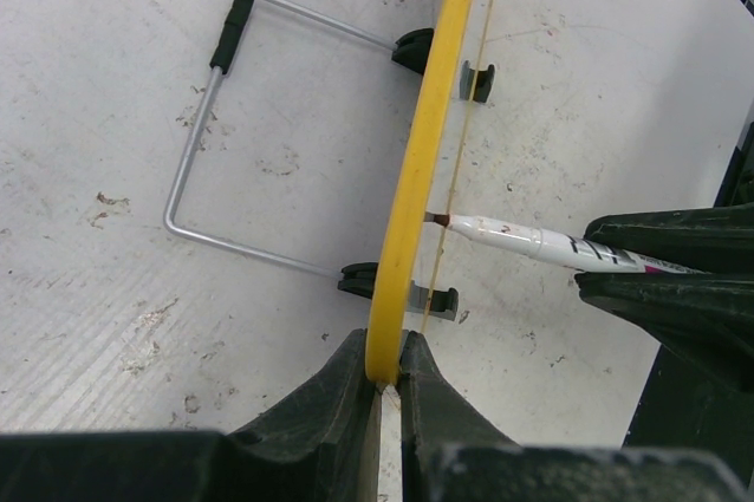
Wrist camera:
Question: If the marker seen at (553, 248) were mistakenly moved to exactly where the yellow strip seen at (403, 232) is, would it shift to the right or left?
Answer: left

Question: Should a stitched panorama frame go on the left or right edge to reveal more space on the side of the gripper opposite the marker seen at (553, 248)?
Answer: left

